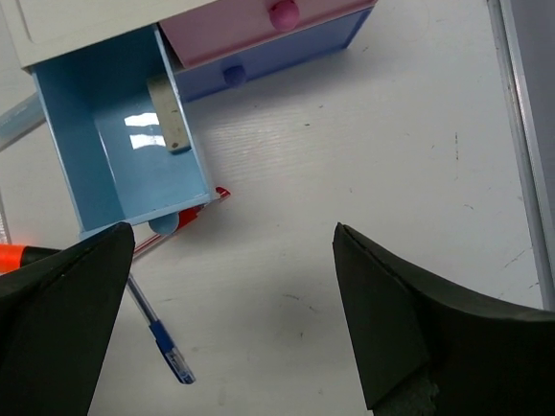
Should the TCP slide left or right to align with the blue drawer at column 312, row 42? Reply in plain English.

From the hand's current position, the blue drawer at column 312, row 42 is to the right.

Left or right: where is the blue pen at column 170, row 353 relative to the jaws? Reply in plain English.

From the hand's current position, the blue pen at column 170, row 353 is to the left.

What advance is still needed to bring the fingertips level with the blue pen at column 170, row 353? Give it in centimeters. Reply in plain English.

Looking down the gripper's axis, the fingertips are behind the blue pen at column 170, row 353 by 2.0 centimetres.

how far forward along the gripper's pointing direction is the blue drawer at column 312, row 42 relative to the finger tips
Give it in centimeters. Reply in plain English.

Counting only the direction the gripper points, the blue drawer at column 312, row 42 is ahead of the jaw tips by 21.5 centimetres.

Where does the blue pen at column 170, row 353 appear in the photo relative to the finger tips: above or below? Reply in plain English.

The blue pen at column 170, row 353 appears below the finger tips in the photo.

